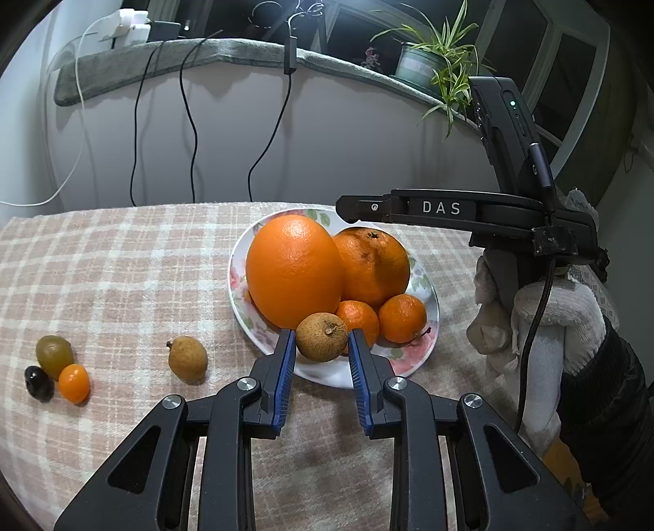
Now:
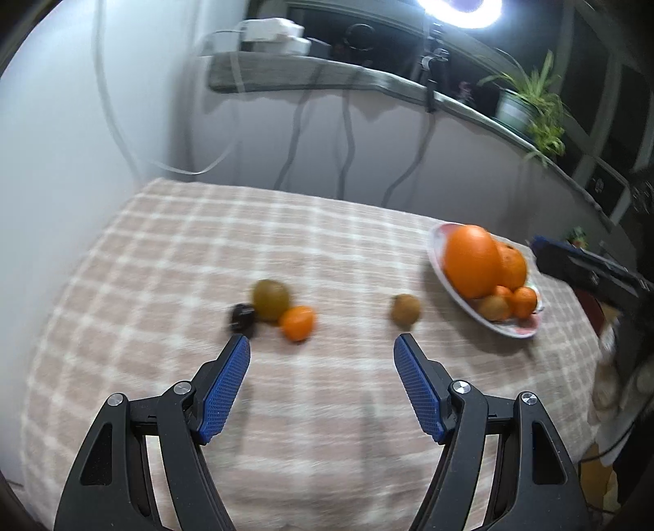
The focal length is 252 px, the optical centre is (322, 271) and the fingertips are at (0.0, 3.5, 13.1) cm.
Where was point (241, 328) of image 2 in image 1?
[33, 392]
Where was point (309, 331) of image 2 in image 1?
[87, 391]
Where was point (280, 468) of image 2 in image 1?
out of view
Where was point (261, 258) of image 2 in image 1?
[60, 303]
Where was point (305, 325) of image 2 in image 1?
[74, 388]
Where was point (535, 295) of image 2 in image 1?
[419, 307]
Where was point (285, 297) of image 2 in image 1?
[63, 354]
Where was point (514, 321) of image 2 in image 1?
[385, 350]
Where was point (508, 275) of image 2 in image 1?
[365, 282]
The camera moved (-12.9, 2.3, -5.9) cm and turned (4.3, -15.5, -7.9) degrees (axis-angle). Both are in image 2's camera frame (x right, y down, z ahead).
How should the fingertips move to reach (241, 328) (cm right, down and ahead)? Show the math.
In image 1: (33, 392)
Lens distortion: too large to triangulate
Depth by eye ≈ 16.9 cm
Right of the camera ≈ -5.7 cm
Down from the camera ≈ 4.1 cm
From the fingertips = (right, down, depth) - fingertips = (-5.7, 4.1, 16.9) - (0.0, 3.5, 13.1) = (-5.7, 0.6, 3.8) cm
If I closed now, would that point be between the fingertips? no
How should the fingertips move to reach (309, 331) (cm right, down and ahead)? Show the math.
In image 1: (87, 391)
Lens distortion: too large to triangulate
Depth by eye ≈ 18.3 cm
Right of the camera = (x - centre x) · depth / focal length = (309 - 322) · 18.3 / 252 = -0.9 cm
Down from the camera = (y - centre y) · depth / focal length = (331 - 271) · 18.3 / 252 = 4.4 cm
From the fingertips = (right, down, depth) - fingertips = (-0.9, 4.4, 18.3) - (0.0, 3.5, 13.1) = (-0.9, 0.9, 5.2) cm
If I closed now, would that point be between the fingertips? no
